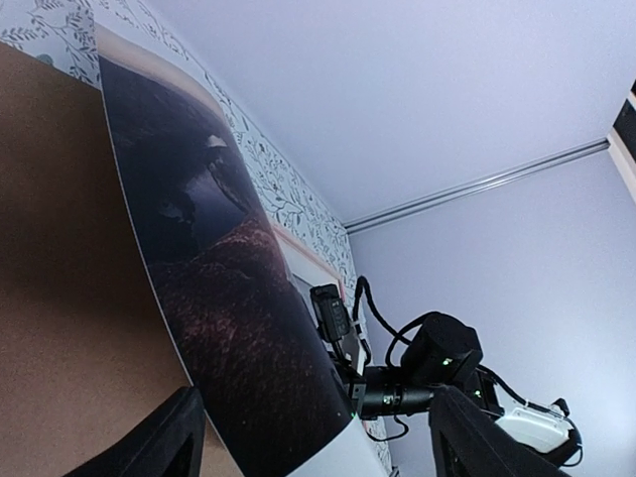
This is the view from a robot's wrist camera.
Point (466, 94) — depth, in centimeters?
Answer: ~63.2 centimeters.
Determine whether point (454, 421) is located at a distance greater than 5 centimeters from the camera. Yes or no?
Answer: Yes.
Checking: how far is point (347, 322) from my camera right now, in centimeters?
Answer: ~32.0 centimeters.
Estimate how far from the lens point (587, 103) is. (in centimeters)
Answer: ~67.2 centimeters.
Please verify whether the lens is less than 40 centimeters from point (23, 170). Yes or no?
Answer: Yes.
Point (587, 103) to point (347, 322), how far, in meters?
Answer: ~0.889 meters.
